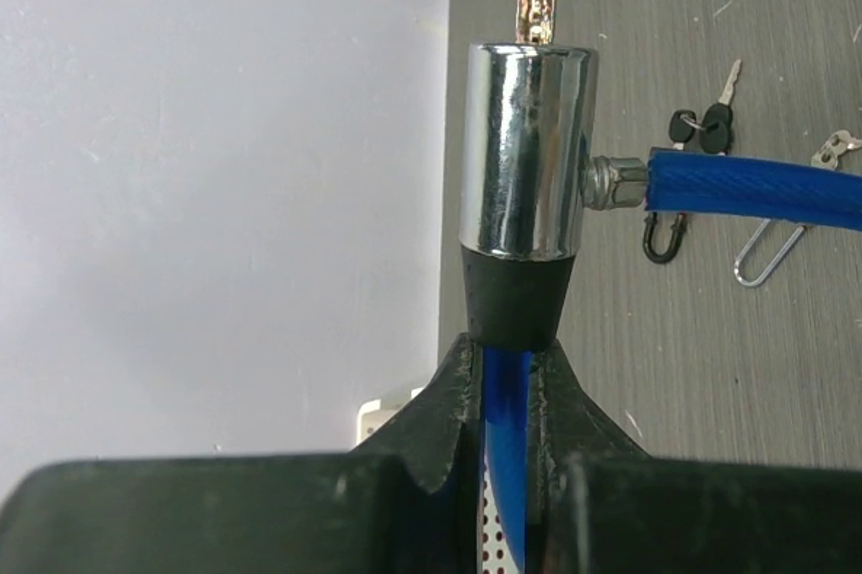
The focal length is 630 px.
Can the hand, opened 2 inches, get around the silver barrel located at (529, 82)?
yep
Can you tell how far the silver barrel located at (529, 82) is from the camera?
4.3 inches
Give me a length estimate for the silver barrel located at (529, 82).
1.5 inches
